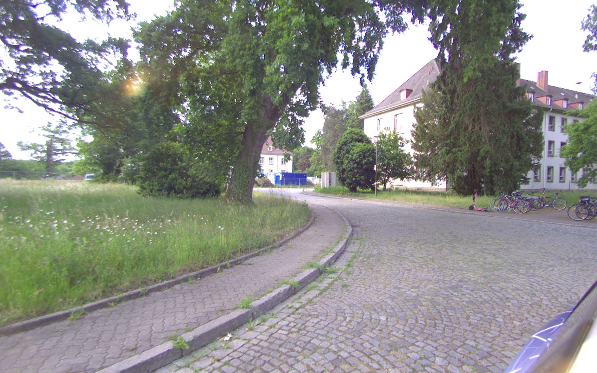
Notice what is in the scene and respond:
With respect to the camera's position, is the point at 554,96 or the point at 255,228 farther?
the point at 554,96

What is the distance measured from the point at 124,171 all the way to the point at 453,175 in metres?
34.0

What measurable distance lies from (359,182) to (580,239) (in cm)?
2291

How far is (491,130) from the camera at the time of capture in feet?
86.9

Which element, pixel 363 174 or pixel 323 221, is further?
pixel 363 174

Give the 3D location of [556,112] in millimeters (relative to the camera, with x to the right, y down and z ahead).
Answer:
(36719, -9505, 43344)

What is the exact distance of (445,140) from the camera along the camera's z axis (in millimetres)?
23924

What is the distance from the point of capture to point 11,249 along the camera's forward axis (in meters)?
4.63

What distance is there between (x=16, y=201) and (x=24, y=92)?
27.1 feet

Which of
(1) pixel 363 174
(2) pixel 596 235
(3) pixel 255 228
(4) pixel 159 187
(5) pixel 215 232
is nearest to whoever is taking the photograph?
(5) pixel 215 232

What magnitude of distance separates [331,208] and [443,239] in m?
8.51

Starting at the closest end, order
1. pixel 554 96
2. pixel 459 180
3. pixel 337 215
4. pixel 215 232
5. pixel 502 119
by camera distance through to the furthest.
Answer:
pixel 215 232
pixel 337 215
pixel 502 119
pixel 459 180
pixel 554 96

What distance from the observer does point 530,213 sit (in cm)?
1563

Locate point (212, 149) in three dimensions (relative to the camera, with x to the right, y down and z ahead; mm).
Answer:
(-4255, -1672, 15932)

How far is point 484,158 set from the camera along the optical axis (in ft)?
71.7

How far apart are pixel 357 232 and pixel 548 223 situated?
309 inches

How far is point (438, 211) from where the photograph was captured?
52.6ft

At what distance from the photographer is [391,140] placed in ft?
103

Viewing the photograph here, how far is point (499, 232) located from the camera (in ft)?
30.6

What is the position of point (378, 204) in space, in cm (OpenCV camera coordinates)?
(552, 134, 2021)

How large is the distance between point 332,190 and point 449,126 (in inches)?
551

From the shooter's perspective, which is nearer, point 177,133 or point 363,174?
point 177,133

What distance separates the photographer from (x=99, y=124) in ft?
62.3
